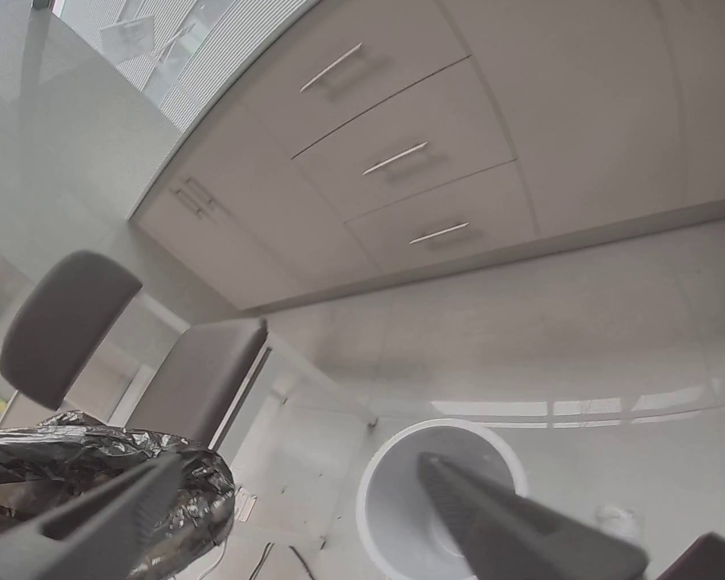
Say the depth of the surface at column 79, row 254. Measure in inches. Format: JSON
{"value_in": 19.6}
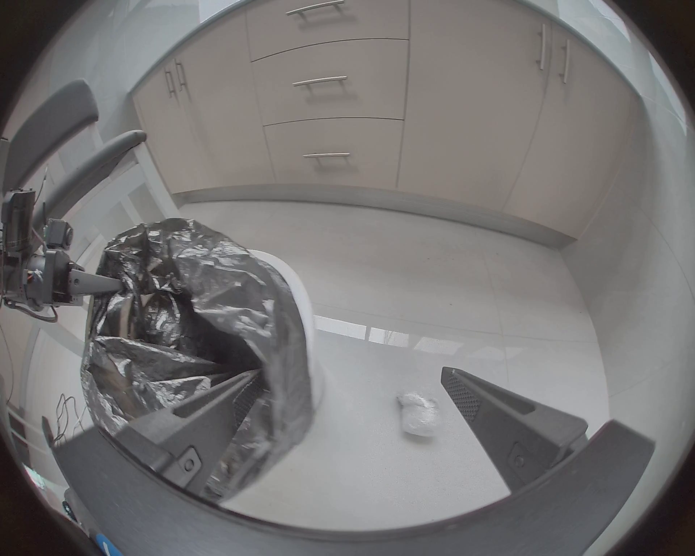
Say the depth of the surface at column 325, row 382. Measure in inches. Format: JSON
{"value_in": 13.3}
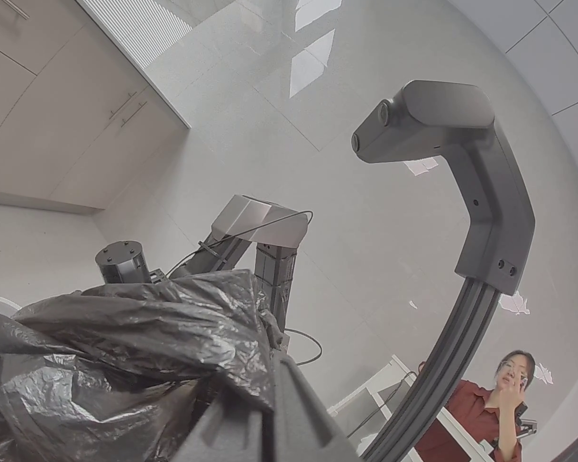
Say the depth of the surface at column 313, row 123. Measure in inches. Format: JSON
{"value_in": 47.9}
